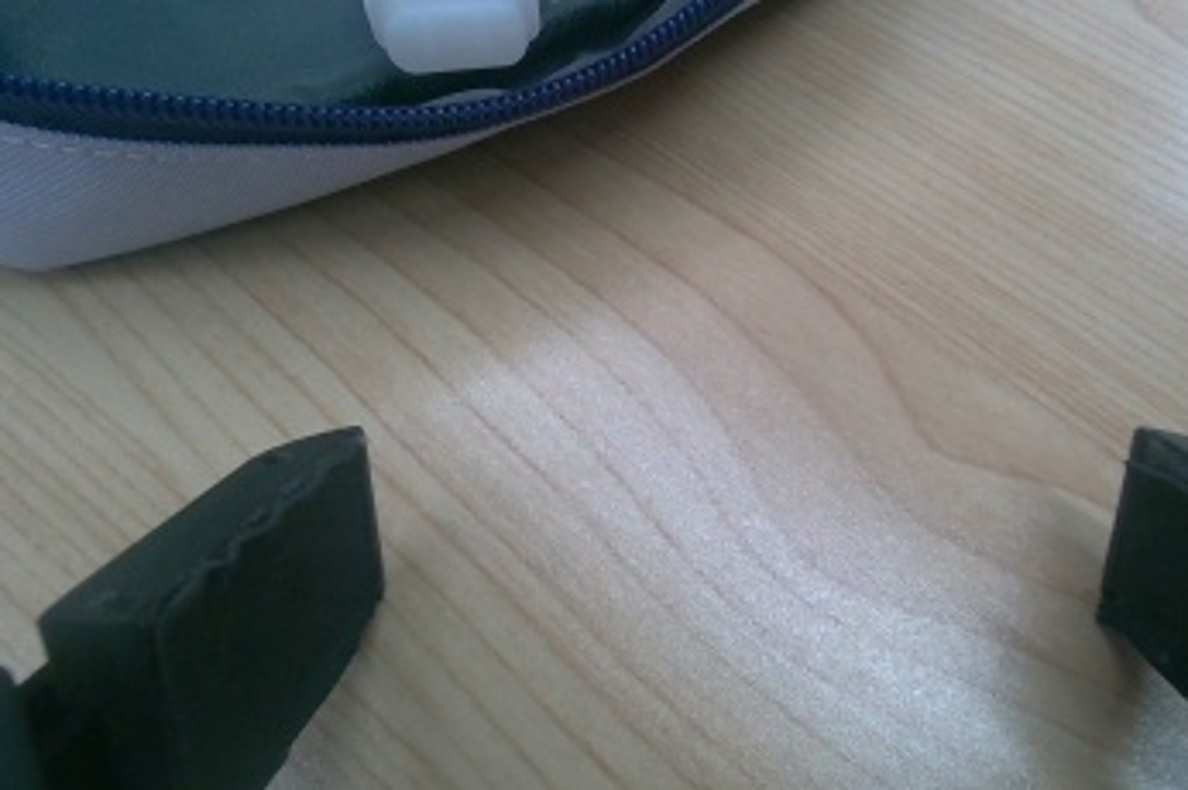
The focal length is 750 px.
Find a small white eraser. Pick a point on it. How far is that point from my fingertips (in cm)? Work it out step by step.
Where the fingertips would meet: pixel (734, 455), depth ≈ 11.2 cm
Small white eraser: pixel (441, 36), depth ≈ 10.7 cm
Ahead = object depth − fingertip depth = 10.7 − 11.2 = -0.5 cm
Right of the fingertips ≈ -4.3 cm
Down from the fingertips ≈ -6.1 cm
Total distance = √(ahead² + right² + down²) = √((-0.5)² + (-4.3)² + (-6.1)²) = 7.5 cm
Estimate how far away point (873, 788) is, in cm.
8.5
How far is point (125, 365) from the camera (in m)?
0.111
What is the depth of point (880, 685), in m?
0.090
